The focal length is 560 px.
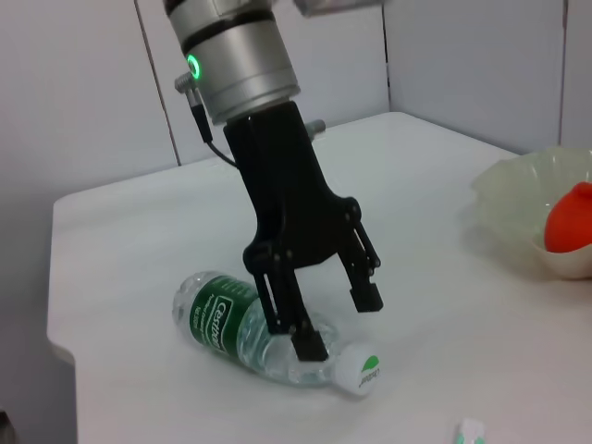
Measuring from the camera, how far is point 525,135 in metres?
0.746

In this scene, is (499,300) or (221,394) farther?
(499,300)

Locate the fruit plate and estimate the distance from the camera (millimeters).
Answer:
(518, 190), 582 millimeters

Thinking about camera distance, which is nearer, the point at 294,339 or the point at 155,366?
the point at 294,339

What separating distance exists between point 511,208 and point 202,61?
0.368 meters

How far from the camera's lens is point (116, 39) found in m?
0.820

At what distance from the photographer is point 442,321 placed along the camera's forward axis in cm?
46.0

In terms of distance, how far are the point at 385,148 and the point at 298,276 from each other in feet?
1.213

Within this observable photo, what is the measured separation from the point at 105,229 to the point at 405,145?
0.449 metres

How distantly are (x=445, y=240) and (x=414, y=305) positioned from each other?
0.120 metres

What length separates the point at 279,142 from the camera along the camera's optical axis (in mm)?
330

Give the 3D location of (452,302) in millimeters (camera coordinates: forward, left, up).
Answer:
(482, -129, -68)

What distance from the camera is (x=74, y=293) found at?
0.589m

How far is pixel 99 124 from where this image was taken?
2.802ft

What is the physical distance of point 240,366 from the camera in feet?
1.457

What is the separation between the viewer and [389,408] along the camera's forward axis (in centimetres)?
38.2

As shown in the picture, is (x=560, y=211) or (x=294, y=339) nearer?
(x=294, y=339)

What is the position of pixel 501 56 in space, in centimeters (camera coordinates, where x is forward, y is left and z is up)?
(74.2, -26.2, 21.8)
